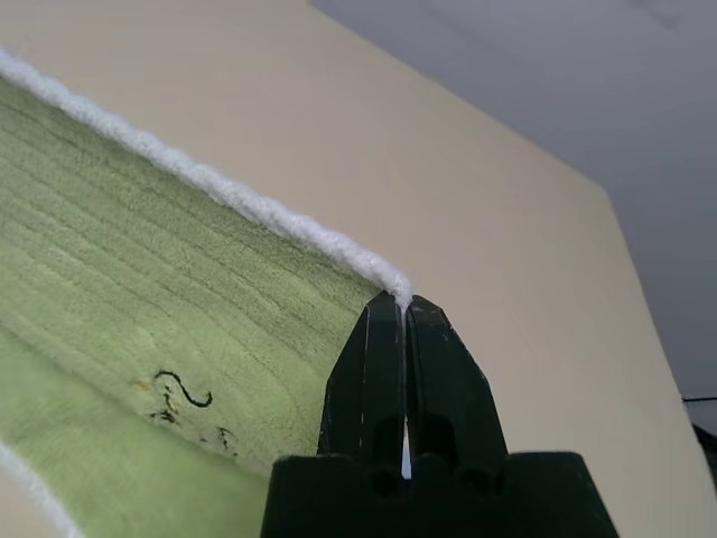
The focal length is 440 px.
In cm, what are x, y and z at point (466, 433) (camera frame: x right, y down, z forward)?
(2.0, 2.9, 7.8)

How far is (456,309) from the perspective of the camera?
0.478m

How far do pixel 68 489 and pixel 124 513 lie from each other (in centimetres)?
2.9

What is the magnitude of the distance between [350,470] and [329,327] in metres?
0.091

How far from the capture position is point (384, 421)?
0.273 feet

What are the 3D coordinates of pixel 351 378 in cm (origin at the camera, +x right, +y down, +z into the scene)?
(0.0, 2.3, 9.6)

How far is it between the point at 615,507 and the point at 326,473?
0.459 metres

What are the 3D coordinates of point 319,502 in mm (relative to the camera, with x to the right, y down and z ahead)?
(-5, 33, 63)

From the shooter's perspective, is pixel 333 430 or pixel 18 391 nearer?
pixel 333 430

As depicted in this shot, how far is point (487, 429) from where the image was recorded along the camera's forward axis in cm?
7.8

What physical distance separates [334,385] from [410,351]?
20 millimetres

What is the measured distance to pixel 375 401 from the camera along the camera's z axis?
0.087 metres

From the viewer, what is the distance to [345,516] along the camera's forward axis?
62 millimetres

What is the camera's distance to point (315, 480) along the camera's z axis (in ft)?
0.215

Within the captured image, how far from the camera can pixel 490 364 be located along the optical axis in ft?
1.463

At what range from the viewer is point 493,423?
0.261ft

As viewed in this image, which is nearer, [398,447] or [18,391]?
[398,447]

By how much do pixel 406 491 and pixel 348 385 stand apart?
30mm

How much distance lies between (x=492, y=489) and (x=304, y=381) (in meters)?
0.109

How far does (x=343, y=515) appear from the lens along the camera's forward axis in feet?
0.202
